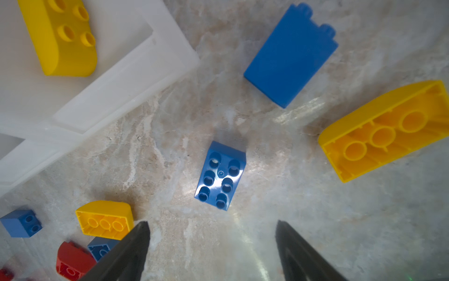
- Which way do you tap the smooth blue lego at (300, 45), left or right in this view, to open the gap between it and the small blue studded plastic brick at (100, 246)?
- right
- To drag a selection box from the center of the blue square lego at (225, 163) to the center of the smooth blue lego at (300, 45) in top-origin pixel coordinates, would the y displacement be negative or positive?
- negative
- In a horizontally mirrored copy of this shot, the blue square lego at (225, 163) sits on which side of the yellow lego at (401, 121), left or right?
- right
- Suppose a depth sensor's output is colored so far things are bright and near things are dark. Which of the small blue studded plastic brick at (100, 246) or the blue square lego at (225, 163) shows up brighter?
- the small blue studded plastic brick
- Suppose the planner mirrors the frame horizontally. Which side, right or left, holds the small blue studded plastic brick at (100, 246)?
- right
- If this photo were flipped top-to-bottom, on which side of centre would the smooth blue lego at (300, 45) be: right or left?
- right
